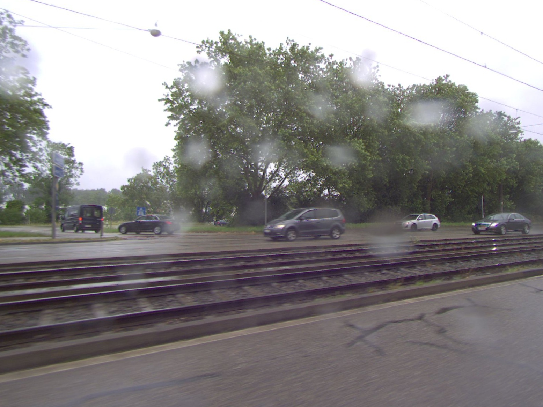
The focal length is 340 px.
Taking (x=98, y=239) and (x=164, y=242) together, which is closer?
(x=164, y=242)

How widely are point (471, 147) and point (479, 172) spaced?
252 inches

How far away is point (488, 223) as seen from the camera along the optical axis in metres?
23.9

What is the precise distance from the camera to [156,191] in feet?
243

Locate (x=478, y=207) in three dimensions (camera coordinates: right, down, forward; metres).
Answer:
(28.98, 0.55, 48.09)

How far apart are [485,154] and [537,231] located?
28.2 meters

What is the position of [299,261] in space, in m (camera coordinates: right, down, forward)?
(0.78, 1.55, 9.48)

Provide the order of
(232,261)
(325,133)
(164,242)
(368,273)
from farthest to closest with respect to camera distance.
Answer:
(325,133) > (164,242) > (232,261) > (368,273)

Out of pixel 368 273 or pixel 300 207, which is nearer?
pixel 368 273

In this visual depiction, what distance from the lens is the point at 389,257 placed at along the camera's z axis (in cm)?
1006

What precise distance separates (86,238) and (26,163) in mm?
6640

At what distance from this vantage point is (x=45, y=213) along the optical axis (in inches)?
2228

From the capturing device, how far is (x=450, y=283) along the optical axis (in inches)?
259

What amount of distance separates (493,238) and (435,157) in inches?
985

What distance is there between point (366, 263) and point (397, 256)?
1.31m

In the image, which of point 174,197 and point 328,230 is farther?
point 174,197

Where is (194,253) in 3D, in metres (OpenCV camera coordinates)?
(-2.36, 1.47, 10.54)

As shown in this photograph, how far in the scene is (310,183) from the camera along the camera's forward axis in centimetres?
4619

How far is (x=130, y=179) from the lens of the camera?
7460cm

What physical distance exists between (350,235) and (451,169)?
91.9 ft

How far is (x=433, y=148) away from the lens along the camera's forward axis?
3677 cm

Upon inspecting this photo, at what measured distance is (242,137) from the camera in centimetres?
2886

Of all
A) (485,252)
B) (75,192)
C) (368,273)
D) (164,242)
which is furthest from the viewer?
(75,192)
